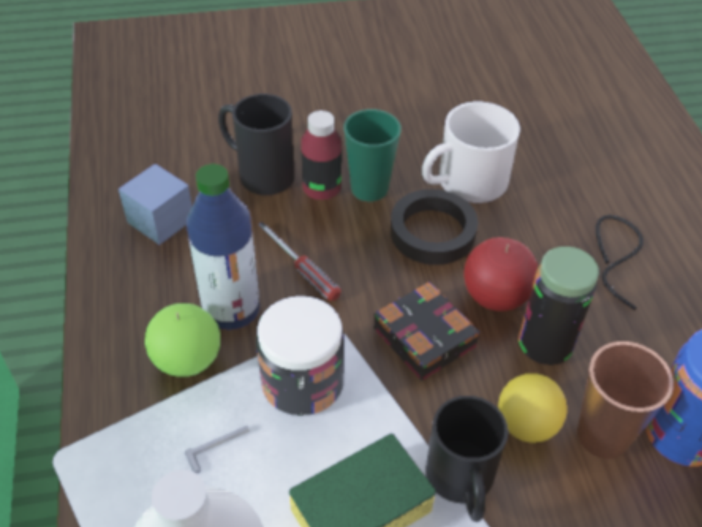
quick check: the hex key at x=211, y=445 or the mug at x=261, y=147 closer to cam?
The hex key is closer.
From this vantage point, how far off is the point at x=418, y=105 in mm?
Around 1204mm.
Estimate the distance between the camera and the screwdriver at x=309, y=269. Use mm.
Close to 978mm.
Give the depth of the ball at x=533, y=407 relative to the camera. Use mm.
Its depth is about 811mm.
